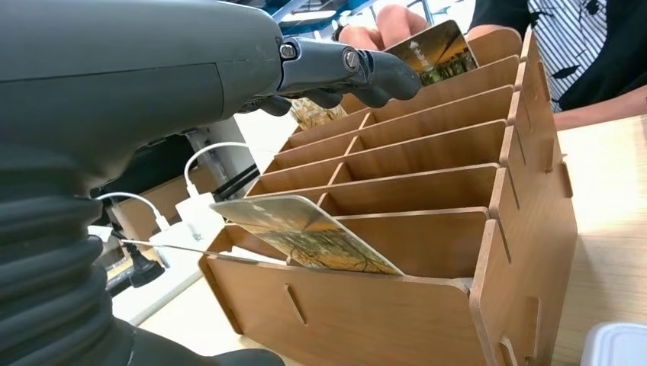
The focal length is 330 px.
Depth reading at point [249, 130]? 45.1 cm
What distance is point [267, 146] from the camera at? 46.8 cm
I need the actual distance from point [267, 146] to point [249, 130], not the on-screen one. 3.4 cm
